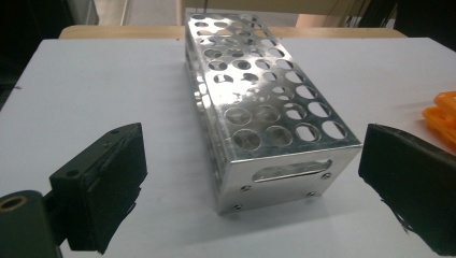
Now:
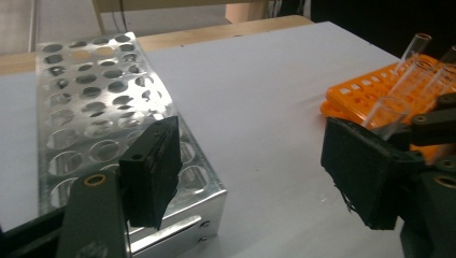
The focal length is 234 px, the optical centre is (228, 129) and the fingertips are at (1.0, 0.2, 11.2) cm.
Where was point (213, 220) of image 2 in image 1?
[333, 175]
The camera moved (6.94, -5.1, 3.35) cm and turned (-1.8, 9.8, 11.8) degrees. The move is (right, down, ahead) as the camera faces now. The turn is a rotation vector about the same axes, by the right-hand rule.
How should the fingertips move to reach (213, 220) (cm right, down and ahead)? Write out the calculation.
Match in image 1: (333, 175)
Lens distortion: small
With the camera's turn undone = (333, 175) rotated by (1.8, -9.8, -11.8) degrees = (294, 148)
Parallax in x = 294 - 213 = 81 px
Pixels from centre = 294 - 228 = 66 px
Depth = (focal length * move right - pixels from centre * move ahead) / parallax = (234 * 6.94 - 66 * 3.35) / 81 = (1623.96 - 221.1) / 81 = 1402.86 / 81 = 17.3 cm
Right of the camera = (x - centre x) * depth / focal length = (213 - 228) * 17.3 / 234 = -1.1 cm
Down from the camera = (y - centre y) * depth / focal length = (220 - 129) * 17.3 / 234 = 6.7 cm
Offset = (right, down, depth) - fingertips = (-1.1, 6.7, 17.3) - (1.0, 0.2, 11.2) = (-2.1, 6.5, 6.1) cm
If I closed now, would that point be between the fingertips? no
